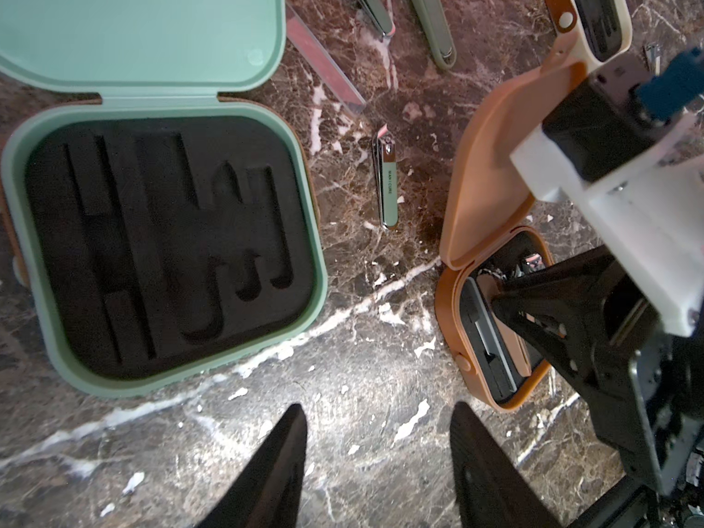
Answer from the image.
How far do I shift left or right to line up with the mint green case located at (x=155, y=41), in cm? Looks like 8.7 cm left.
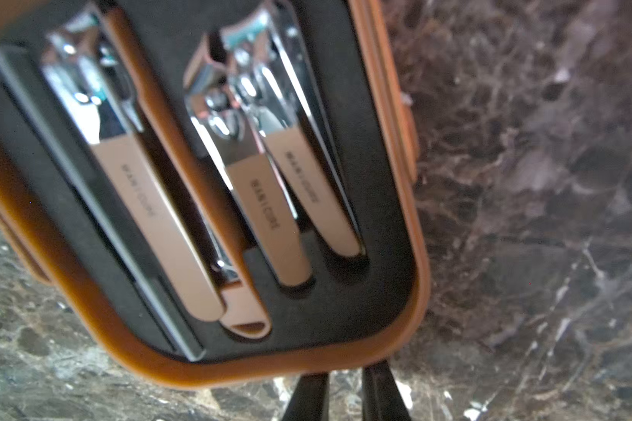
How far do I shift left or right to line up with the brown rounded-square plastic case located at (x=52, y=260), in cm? Looks like 8.6 cm left.
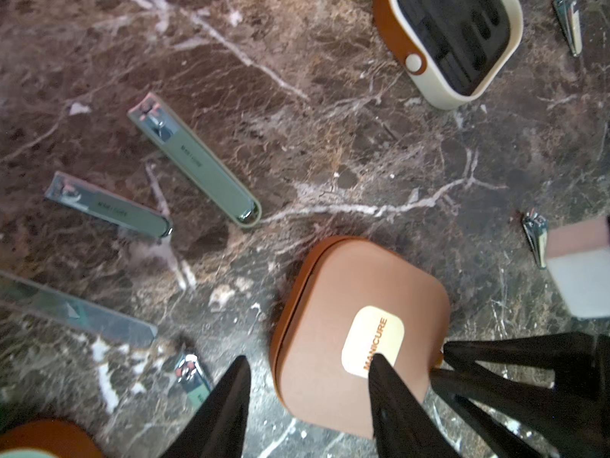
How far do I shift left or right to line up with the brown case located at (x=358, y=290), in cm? Looks like 3.1 cm right.
